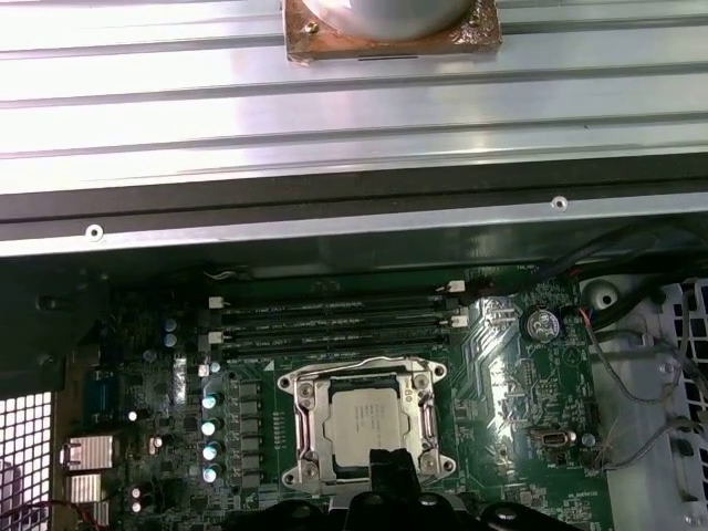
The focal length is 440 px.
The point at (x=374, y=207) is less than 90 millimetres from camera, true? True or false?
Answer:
False
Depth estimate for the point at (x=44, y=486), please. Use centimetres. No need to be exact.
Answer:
Roughly 22 centimetres
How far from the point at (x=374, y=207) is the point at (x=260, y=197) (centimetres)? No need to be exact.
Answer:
Roughly 3 centimetres
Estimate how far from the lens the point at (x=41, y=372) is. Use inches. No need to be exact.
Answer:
Roughly 8 inches
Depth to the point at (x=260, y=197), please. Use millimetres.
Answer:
Roughly 127 millimetres
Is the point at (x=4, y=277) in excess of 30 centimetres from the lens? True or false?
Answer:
False
